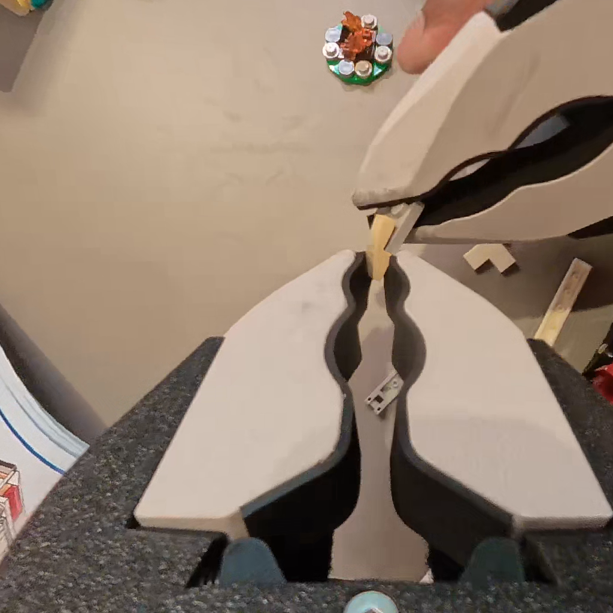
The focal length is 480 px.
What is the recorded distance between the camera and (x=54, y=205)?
0.792 feet

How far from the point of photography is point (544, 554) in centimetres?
5.6

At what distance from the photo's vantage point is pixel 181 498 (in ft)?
0.228

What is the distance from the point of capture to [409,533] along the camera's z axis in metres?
0.192

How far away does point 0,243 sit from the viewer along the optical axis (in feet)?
0.797

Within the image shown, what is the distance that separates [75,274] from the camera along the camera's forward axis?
0.769 ft

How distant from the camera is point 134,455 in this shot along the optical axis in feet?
0.252

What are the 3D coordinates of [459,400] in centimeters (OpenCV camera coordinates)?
(2.7, 1.6, 7.8)

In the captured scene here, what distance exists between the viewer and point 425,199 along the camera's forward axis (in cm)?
13.0

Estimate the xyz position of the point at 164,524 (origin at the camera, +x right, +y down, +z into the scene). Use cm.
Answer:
(-1.7, 2.8, 6.7)

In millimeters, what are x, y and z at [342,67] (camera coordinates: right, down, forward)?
(19, -110, 219)

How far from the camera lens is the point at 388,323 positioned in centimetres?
20.5
